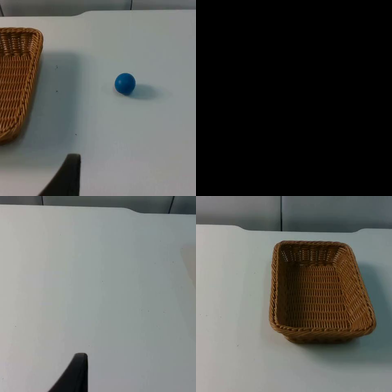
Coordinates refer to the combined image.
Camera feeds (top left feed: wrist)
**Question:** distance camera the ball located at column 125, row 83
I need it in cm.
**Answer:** 48.8cm

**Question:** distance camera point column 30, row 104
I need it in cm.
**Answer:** 49.1cm

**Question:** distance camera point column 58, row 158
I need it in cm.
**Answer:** 41.3cm

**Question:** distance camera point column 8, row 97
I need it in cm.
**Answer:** 49.3cm

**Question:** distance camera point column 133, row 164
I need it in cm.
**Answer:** 40.4cm

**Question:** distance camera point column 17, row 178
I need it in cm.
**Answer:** 39.1cm

